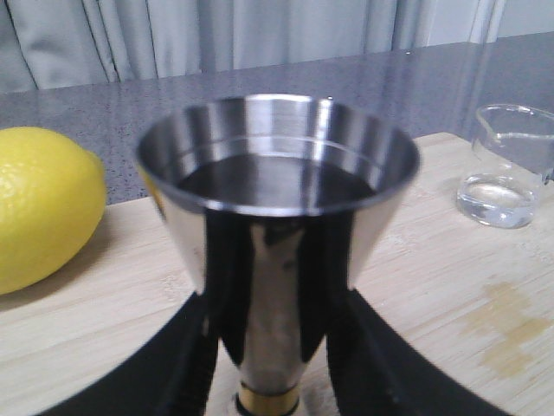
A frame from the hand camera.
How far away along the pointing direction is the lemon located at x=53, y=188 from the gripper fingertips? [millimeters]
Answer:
74
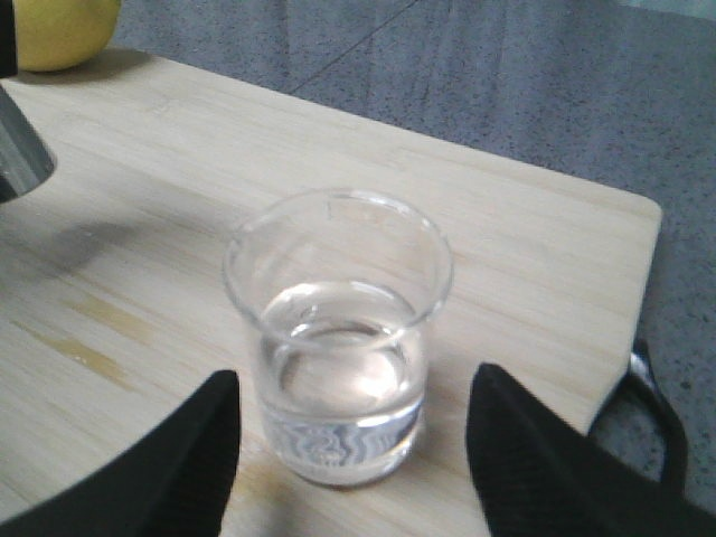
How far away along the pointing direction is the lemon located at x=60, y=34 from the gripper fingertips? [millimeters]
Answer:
215
